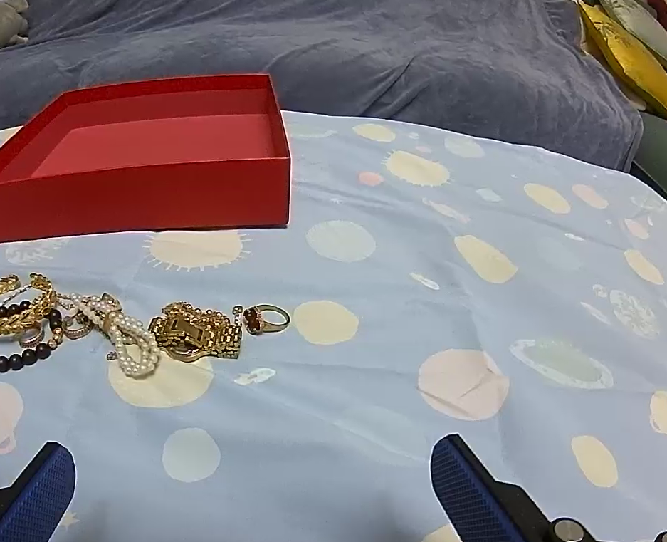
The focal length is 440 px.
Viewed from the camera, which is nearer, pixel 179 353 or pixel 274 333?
pixel 179 353

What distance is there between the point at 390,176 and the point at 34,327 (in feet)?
0.98

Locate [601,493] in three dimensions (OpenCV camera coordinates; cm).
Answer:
(13.7, 10.0, 16.5)

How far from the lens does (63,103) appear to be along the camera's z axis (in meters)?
0.40

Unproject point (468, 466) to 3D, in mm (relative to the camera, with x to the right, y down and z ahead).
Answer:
(35, 46, 96)

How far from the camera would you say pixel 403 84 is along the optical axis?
2.852 ft

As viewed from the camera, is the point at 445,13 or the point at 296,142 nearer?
the point at 296,142

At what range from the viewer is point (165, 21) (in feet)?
3.38

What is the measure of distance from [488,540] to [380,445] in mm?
103

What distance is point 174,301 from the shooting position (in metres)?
0.23

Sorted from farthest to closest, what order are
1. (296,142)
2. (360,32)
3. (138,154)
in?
(360,32)
(296,142)
(138,154)

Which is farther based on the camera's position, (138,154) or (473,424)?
(138,154)

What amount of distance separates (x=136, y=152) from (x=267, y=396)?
0.30 m

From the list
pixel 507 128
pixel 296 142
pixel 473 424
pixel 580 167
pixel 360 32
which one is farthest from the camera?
pixel 360 32

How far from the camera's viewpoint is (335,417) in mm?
186

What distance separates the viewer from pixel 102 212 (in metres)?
0.26

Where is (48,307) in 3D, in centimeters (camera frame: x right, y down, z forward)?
(-15.5, 1.8, 20.4)

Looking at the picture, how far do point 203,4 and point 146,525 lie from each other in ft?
4.19

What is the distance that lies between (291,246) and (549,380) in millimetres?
179

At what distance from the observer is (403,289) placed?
0.26 meters

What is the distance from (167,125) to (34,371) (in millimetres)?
334

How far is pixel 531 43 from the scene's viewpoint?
3.605 feet

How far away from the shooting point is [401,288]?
0.864ft
